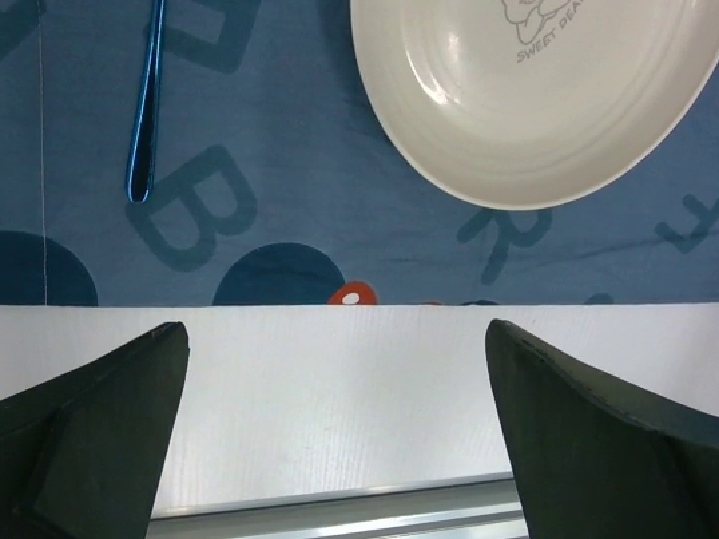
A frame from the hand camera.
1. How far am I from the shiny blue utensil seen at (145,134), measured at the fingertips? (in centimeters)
The gap is 14.0 cm.
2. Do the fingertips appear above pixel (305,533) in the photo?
Yes.
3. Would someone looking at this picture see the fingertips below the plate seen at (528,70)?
Yes.
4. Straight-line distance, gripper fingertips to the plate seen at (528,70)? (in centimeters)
19.0 cm away.
